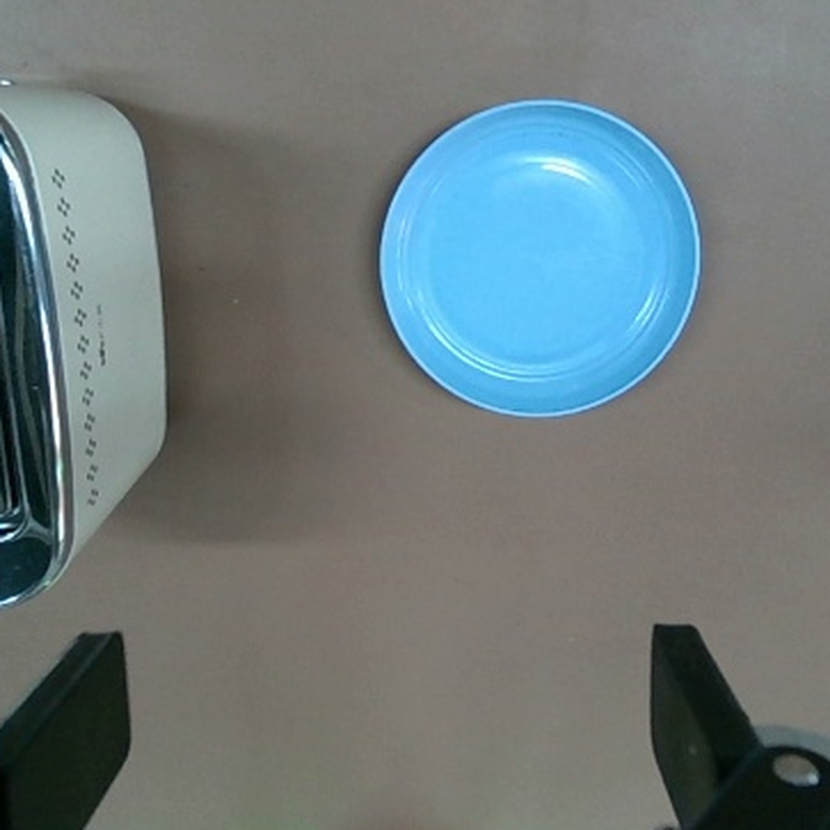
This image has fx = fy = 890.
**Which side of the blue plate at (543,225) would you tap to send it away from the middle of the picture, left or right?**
Left

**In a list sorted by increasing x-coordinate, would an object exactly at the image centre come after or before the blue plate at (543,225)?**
Before

